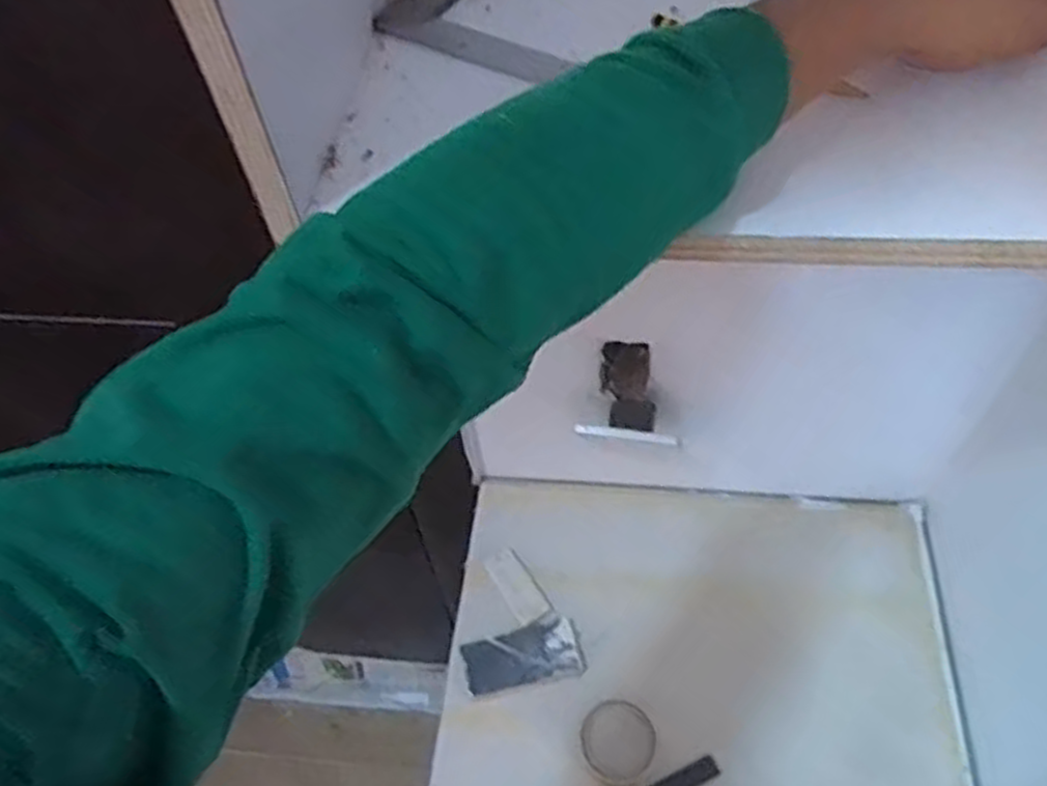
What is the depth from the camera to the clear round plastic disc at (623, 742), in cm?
91.0
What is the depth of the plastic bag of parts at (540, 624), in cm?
99.2
